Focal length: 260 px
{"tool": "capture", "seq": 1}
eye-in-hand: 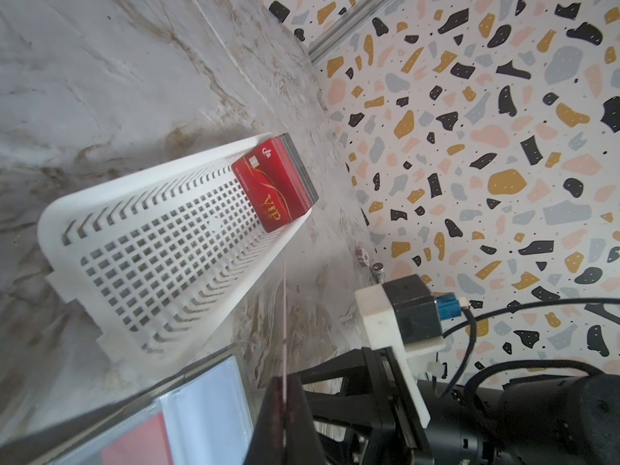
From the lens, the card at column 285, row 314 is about 284 millimeters away.
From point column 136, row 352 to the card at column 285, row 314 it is 173 millimeters.
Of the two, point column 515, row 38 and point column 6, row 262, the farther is point column 515, row 38.
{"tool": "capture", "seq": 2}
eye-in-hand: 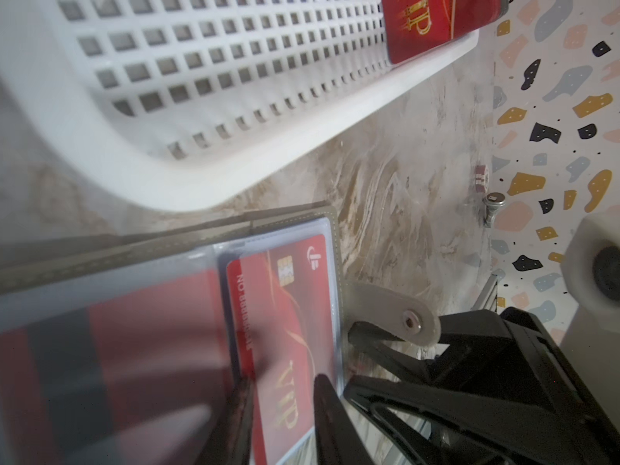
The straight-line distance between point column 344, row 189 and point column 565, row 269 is 101 millimeters.
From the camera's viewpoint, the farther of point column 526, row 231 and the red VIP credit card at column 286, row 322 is point column 526, row 231.
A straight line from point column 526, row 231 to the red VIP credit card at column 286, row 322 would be 626 millimeters long.
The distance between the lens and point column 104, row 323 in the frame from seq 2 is 66 millimeters.
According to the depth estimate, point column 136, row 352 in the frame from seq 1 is 125 millimeters from the camera.
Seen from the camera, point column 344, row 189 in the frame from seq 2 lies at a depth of 158 millimeters.
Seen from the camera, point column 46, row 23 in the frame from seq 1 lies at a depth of 170 millimeters.
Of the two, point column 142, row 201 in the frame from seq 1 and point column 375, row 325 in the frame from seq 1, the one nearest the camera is point column 375, row 325 in the frame from seq 1.
